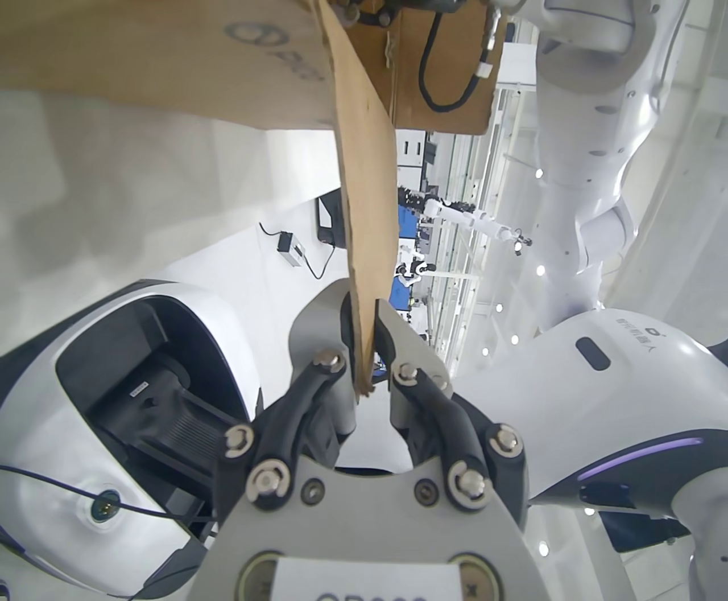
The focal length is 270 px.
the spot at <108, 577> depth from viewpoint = 39.1 cm
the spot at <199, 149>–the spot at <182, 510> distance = 93.0 cm
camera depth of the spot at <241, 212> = 31.5 cm
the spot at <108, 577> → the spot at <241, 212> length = 64.0 cm
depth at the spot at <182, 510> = 70.6 cm
